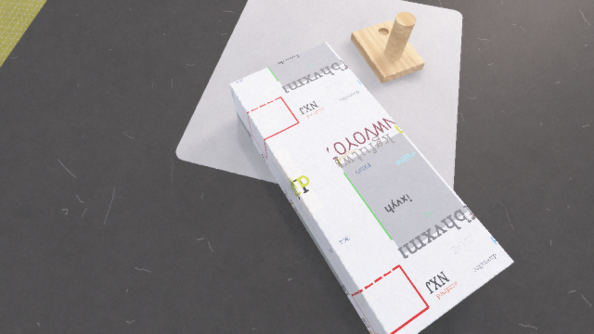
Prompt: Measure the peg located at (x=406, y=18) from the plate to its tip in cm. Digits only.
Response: 5.0

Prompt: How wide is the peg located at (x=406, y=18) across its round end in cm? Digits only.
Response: 2.2

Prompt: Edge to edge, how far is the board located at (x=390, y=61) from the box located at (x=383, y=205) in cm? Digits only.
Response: 5.7

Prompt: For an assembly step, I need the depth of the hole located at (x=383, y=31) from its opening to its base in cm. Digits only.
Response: 0.5

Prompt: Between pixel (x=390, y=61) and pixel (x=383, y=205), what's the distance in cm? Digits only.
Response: 20.4

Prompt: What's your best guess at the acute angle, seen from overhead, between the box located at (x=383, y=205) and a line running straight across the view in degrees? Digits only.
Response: 59

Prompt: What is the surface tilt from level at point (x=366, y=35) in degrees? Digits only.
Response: 0

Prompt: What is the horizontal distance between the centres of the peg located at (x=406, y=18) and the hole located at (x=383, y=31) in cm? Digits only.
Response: 3.8

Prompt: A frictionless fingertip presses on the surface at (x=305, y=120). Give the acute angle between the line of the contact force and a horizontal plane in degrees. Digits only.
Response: 90

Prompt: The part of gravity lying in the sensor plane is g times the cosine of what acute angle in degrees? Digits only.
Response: 64

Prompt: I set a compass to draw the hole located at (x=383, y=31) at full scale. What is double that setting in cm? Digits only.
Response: 1.3

